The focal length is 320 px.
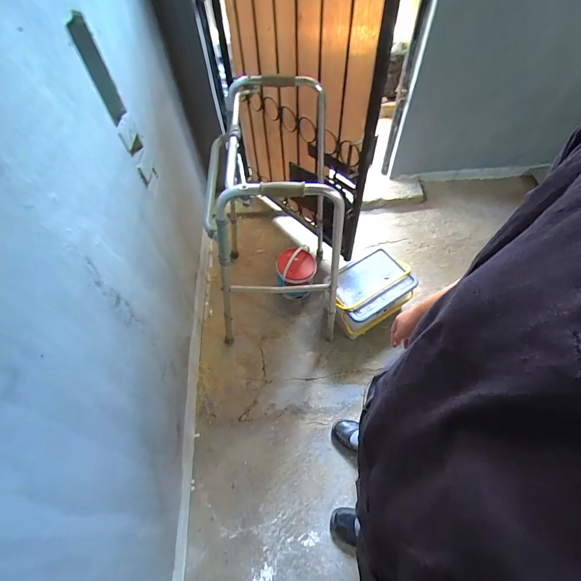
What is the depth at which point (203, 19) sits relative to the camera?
1.524 m

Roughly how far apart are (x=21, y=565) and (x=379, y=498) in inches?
21.86

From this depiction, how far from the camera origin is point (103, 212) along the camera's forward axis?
79.3 centimetres

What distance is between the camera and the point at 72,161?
687 millimetres

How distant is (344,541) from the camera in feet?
3.567

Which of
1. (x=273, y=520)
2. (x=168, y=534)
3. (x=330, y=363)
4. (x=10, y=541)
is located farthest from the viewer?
(x=330, y=363)

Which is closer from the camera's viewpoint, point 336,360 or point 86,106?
point 86,106

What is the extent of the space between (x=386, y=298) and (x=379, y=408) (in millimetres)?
1064

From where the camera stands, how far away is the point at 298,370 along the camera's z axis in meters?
1.451

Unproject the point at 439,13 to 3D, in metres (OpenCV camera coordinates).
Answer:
(0.658, -1.221, 1.430)

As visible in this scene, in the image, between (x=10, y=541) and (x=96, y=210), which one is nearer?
(x=10, y=541)

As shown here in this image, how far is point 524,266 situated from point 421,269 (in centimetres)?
162.7

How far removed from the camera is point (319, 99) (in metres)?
1.130

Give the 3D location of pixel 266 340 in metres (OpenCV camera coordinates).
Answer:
(-0.115, 0.236, 1.523)

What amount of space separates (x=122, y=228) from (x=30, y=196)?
1.054ft

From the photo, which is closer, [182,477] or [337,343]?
[182,477]

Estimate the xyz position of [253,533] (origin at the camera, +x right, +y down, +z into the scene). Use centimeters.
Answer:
(-12.8, 85.2, 113.4)

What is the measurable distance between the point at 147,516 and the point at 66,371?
54.9 cm

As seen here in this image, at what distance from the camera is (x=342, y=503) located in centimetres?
115.6

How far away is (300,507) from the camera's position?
3.835 ft

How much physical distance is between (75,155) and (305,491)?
4.114 feet

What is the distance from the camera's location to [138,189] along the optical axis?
1.006 metres

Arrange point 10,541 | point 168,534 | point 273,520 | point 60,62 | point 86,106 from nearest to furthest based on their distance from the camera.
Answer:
1. point 10,541
2. point 60,62
3. point 86,106
4. point 168,534
5. point 273,520
